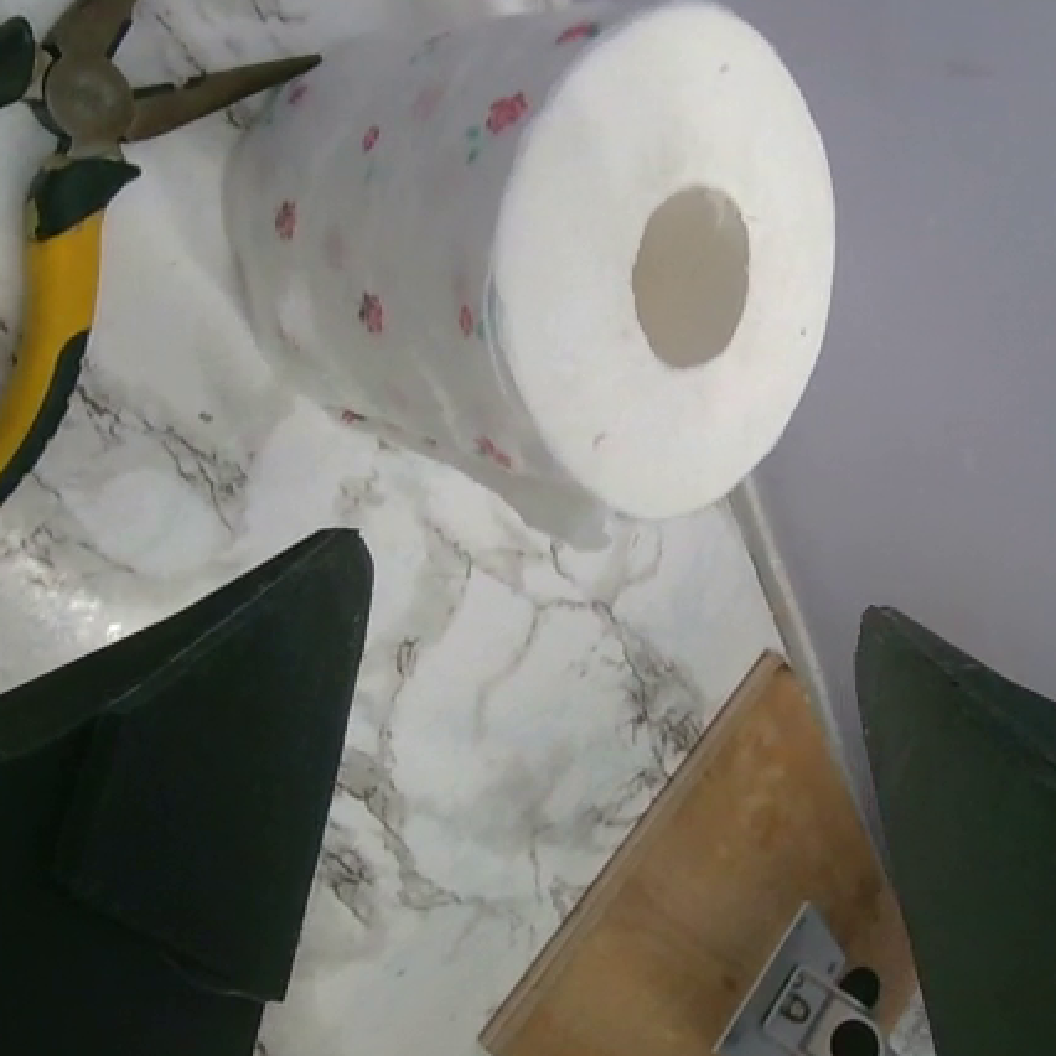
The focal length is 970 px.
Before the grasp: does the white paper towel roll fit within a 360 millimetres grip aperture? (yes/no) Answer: yes
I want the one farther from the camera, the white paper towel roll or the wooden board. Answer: wooden board
